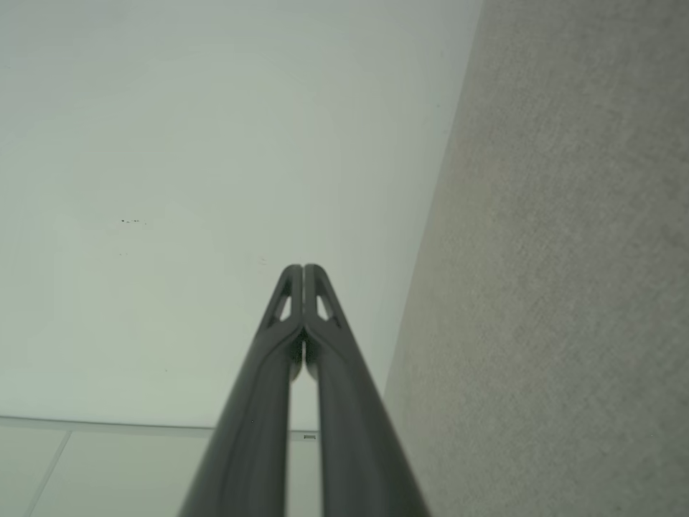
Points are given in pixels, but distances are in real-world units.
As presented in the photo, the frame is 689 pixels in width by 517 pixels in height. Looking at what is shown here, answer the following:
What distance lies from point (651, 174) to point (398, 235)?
0.524 meters

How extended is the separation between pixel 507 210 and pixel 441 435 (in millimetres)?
230

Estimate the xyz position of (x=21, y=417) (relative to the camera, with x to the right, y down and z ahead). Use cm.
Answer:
(-98.6, 49.2, 93.3)

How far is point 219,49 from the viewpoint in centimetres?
46.7

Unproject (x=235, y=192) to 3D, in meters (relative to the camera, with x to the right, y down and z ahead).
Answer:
(-0.191, -0.116, 0.594)

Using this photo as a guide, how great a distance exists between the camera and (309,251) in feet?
2.234

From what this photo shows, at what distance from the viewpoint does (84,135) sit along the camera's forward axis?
510mm

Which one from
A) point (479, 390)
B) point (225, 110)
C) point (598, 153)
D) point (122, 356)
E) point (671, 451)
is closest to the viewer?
point (671, 451)

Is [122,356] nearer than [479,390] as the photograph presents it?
No

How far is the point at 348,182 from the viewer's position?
0.603 metres

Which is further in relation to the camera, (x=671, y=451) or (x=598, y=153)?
(x=598, y=153)

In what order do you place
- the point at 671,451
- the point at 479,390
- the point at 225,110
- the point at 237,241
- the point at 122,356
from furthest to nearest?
the point at 122,356 → the point at 237,241 → the point at 225,110 → the point at 479,390 → the point at 671,451

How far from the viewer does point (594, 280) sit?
179 mm

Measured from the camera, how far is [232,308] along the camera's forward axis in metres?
0.749

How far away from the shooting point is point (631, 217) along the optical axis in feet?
0.521

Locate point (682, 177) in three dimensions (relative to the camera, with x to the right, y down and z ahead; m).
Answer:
(0.125, -0.030, 0.139)

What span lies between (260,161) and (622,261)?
505 millimetres

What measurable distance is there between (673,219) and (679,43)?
0.066 metres

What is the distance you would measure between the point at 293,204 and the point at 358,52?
0.839ft

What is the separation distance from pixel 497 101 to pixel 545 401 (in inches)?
7.83

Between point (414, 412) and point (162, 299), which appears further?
point (162, 299)

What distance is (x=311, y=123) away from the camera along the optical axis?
21.19 inches

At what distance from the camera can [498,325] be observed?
25.7 cm
